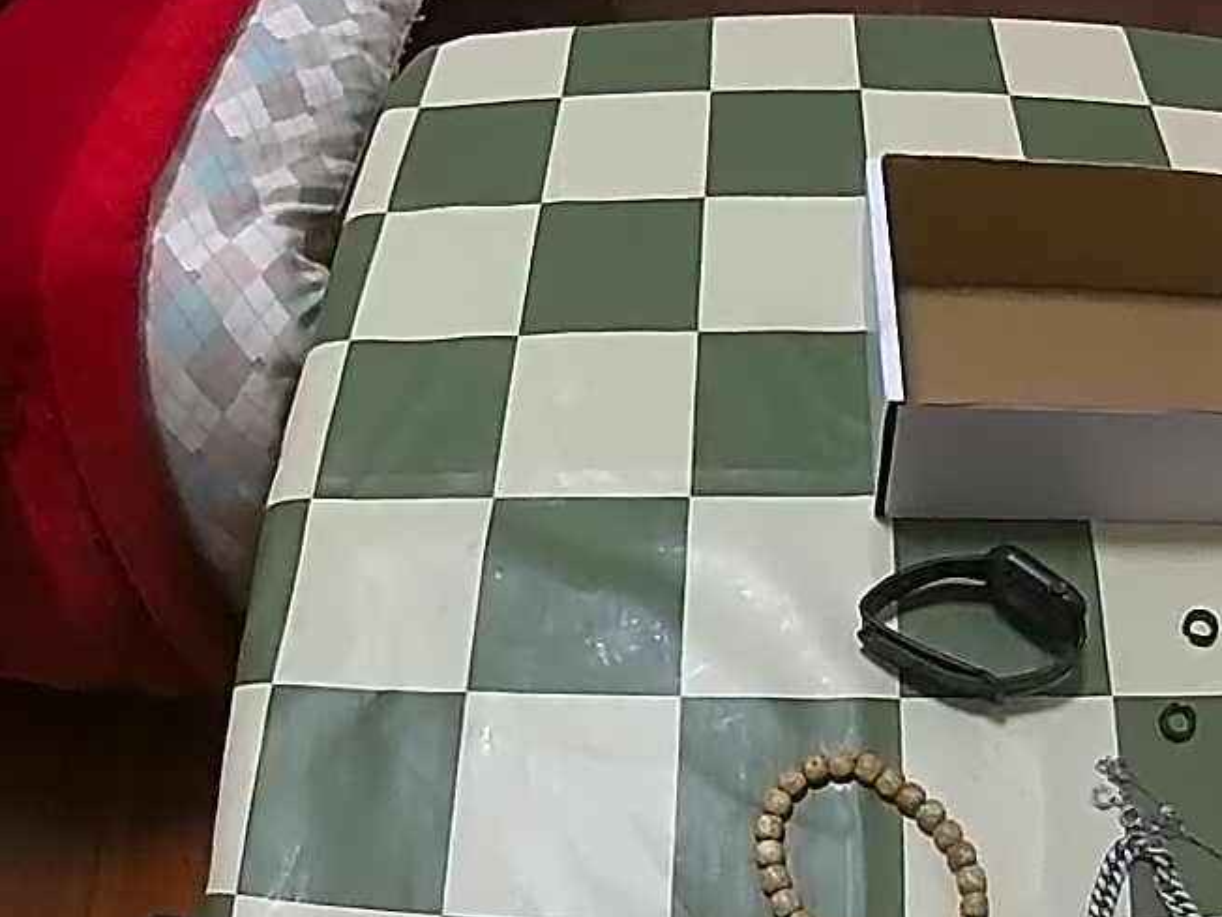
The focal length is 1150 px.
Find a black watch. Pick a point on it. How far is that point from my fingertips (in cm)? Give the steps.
Where the fingertips would meet: pixel (696, 888), depth ≈ 13.1 cm
Black watch: pixel (1026, 589), depth ≈ 38.3 cm
Ahead = object depth - fingertip depth = 38.3 - 13.1 = 25.2 cm
Right of the fingertips ≈ 11.2 cm
Down from the fingertips ≈ -3.4 cm
Total distance = sqrt(ahead^2 + right^2 + down^2) = sqrt(25.2^2 + 11.2^2 + (-3.4)^2) = 27.8 cm
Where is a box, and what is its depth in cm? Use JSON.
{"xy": [1131, 344], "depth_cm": 45.7}
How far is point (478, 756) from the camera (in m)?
0.39
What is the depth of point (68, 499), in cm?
54.2
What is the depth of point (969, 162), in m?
0.42
